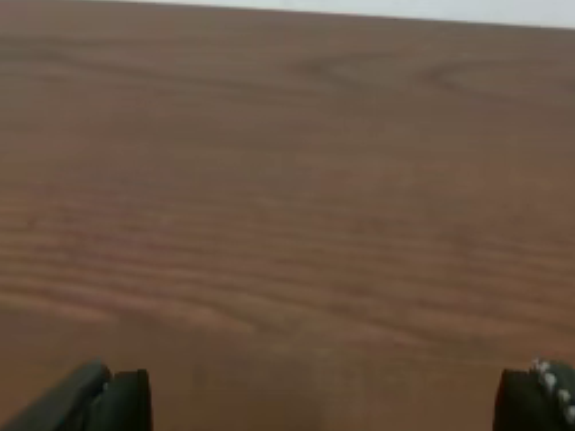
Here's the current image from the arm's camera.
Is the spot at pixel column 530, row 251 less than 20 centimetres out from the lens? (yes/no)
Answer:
no
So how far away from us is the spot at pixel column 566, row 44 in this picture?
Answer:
about 57 centimetres
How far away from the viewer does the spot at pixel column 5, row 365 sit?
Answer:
about 32 centimetres
